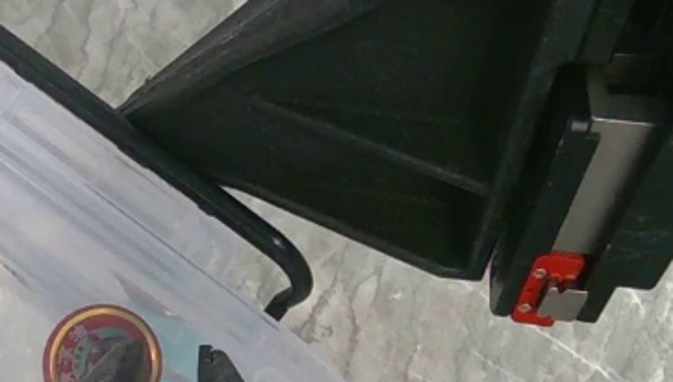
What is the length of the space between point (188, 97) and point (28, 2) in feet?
0.544

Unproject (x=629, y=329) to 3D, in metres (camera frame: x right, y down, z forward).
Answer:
(0.122, 0.060, 0.360)

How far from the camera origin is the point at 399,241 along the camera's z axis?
16.0 cm

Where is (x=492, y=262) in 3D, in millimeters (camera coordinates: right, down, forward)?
(28, 14, 157)

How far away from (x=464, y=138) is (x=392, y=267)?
7.08 inches

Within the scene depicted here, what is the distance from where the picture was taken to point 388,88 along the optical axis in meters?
0.146

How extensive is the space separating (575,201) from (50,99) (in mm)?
100

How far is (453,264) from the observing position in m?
0.158

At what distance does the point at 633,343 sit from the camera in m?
0.359

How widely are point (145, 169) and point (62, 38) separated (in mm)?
148

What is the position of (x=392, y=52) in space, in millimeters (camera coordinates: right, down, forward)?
(9, -23, 140)

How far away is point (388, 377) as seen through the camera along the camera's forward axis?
1.020 feet

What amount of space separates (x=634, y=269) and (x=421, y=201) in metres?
0.041

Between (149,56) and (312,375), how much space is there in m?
0.179

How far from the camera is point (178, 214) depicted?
16.8cm

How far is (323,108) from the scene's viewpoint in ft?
0.496

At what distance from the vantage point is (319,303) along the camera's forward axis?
30.7 cm

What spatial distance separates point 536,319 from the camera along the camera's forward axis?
0.152m
